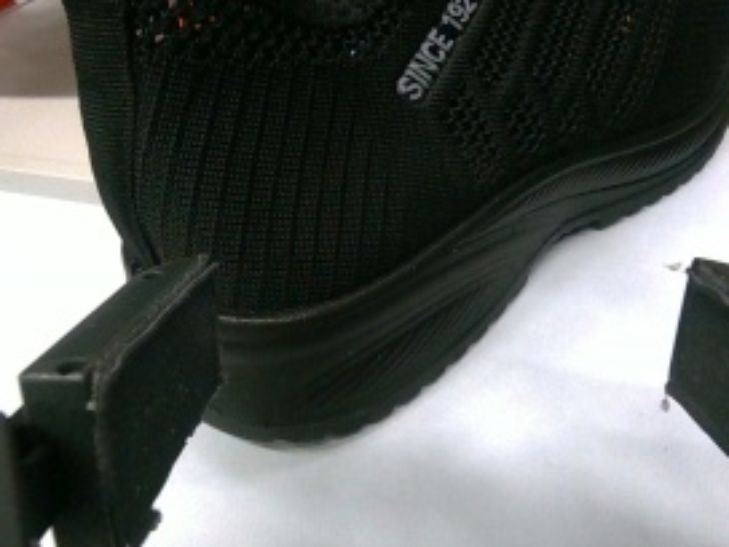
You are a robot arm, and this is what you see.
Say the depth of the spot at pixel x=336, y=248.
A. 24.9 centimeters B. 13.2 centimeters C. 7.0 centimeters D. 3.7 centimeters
B
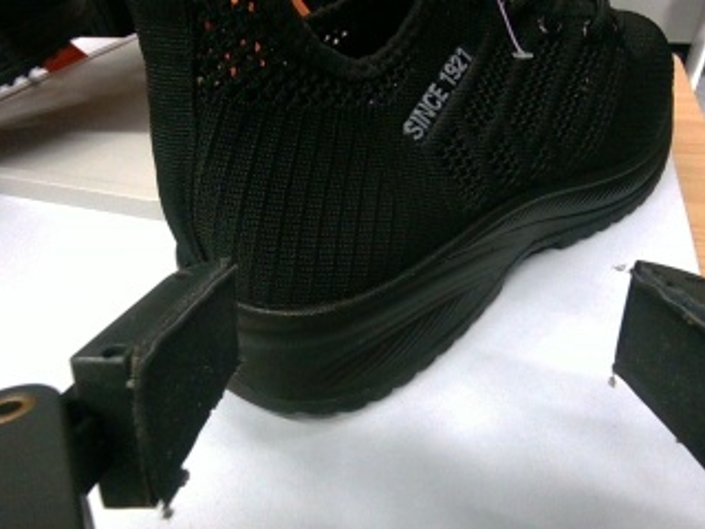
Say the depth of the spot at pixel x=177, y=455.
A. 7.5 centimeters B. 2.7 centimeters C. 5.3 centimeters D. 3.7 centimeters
A
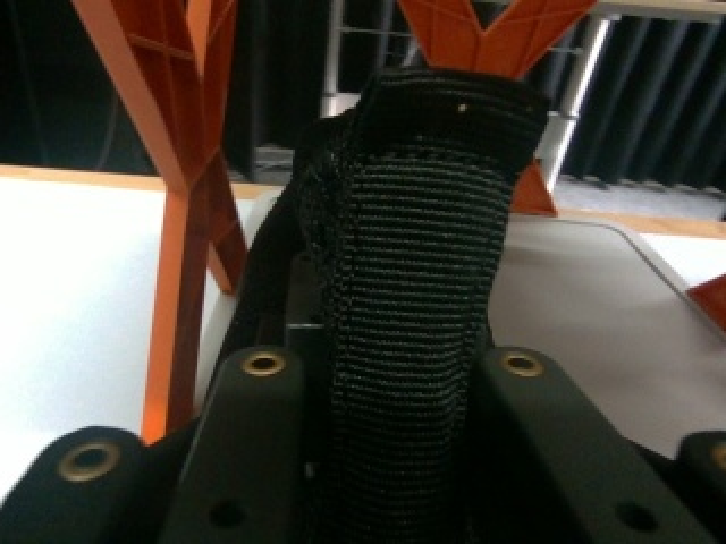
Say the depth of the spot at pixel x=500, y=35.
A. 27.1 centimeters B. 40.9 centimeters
A
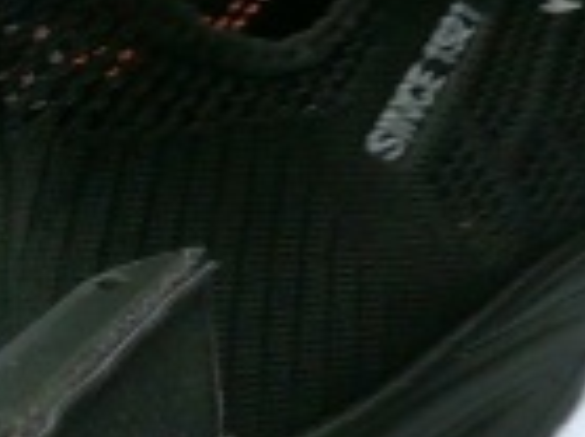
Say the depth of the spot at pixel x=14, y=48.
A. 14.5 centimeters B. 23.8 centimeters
A
